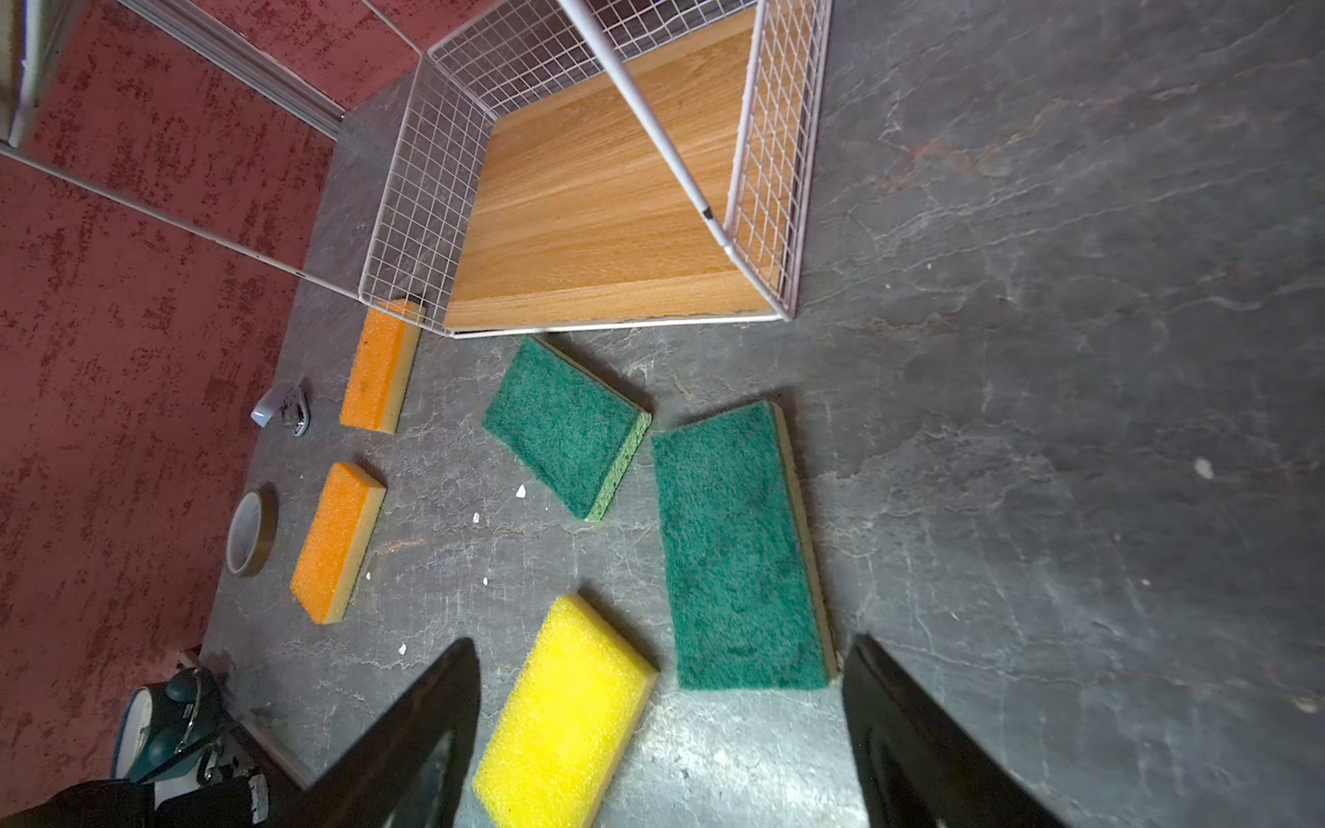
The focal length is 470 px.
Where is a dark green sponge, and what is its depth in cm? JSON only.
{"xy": [742, 576], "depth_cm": 21.4}
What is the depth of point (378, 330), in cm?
44.5
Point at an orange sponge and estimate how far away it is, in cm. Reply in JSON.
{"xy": [388, 340], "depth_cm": 43.3}
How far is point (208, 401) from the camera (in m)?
0.617
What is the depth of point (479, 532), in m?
0.340
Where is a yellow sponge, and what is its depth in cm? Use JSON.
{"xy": [582, 691], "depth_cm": 24.6}
